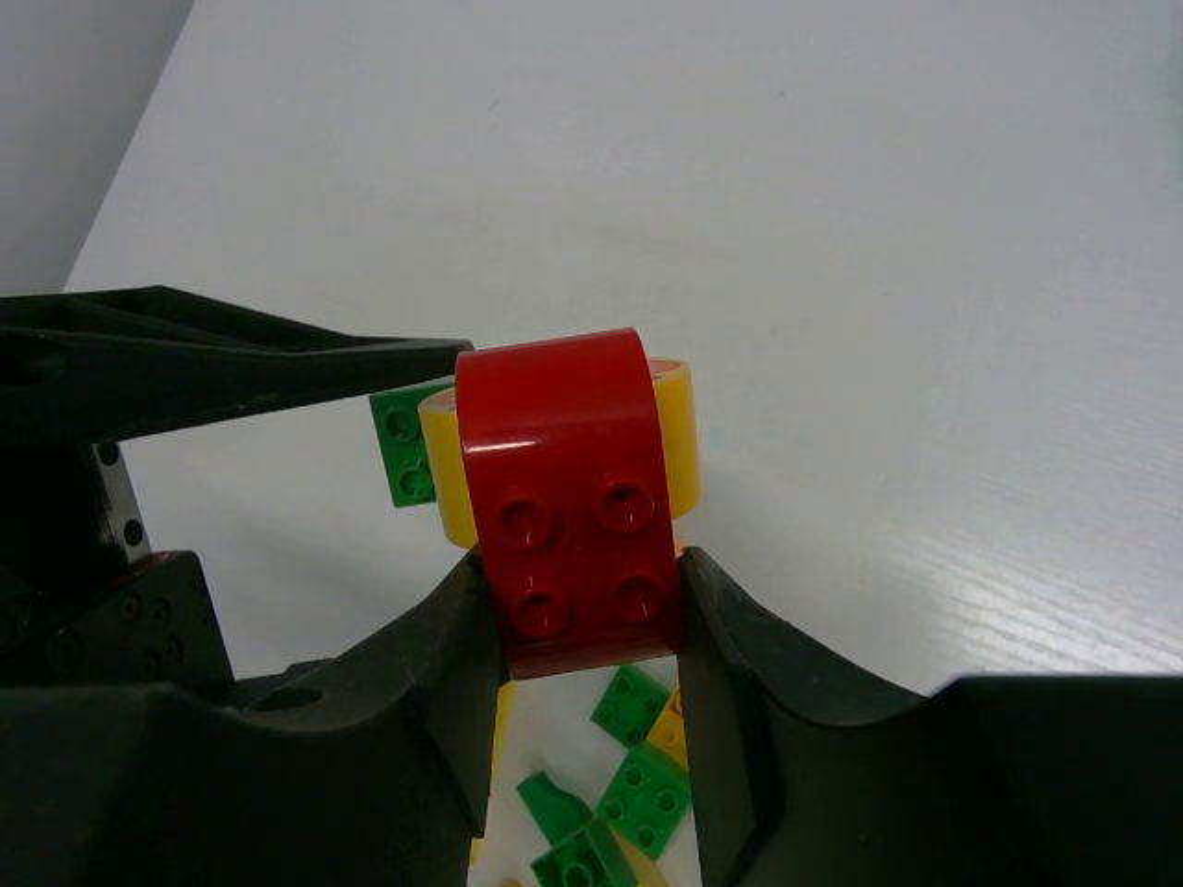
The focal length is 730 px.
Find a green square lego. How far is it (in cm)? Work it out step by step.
Pixel: (642, 804)
Opposite edges: (625, 835), (672, 760)
Span in the image = √((672 − 625)² + (835 − 760)²) = 89 px
True span ≈ 3.4 cm
Distance = focal length × true span / span in the image = 730 × 3.4 / 89 = 27.9 cm
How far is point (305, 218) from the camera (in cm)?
49.9
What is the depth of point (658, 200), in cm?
39.5
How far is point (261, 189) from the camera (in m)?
0.52
